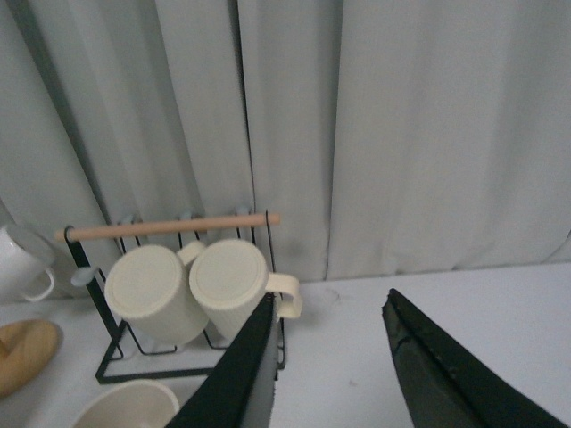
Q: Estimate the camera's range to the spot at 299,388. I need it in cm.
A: The z-distance from the camera to the spot at 299,388 is 40 cm.
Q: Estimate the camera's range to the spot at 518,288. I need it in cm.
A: The z-distance from the camera to the spot at 518,288 is 52 cm.
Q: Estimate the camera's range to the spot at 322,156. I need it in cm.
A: The z-distance from the camera to the spot at 322,156 is 41 cm.
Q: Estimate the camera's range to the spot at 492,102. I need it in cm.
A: The z-distance from the camera to the spot at 492,102 is 39 cm.
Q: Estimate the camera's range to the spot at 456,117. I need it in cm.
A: The z-distance from the camera to the spot at 456,117 is 39 cm.
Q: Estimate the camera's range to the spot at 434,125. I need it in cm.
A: The z-distance from the camera to the spot at 434,125 is 40 cm.
